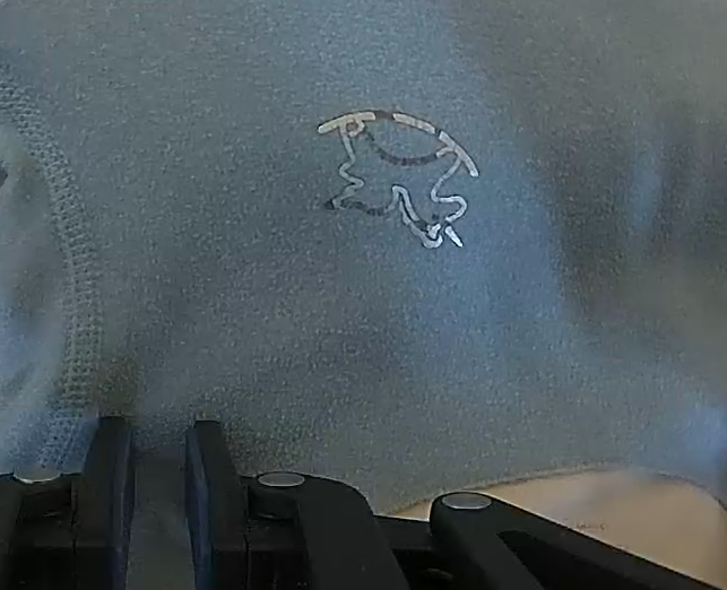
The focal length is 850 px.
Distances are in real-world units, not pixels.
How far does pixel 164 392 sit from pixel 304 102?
0.060 metres

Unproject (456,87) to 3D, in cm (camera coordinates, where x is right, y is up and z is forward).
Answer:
(1.9, 4.0, 16.3)

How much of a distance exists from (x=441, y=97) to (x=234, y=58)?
4.1cm

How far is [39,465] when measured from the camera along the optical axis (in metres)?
0.139

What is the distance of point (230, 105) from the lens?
151 millimetres

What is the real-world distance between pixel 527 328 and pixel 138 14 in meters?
0.102

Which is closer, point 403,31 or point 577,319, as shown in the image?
point 403,31

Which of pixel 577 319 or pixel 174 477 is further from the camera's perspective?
pixel 577 319

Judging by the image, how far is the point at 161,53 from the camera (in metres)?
0.147

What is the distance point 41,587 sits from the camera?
0.091 m

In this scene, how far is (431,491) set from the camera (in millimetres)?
169

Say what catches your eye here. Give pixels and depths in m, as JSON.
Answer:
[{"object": "light blue fleece garment", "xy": [406, 189], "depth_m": 0.162}]

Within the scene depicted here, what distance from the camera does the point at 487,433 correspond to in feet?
0.579

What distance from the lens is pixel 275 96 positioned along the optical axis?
0.153m

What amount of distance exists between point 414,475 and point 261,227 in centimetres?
5.8

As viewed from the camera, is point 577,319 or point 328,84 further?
point 577,319

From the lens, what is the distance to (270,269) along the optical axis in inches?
6.17

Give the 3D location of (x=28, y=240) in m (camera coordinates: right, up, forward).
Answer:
(-0.060, 0.010, 0.145)
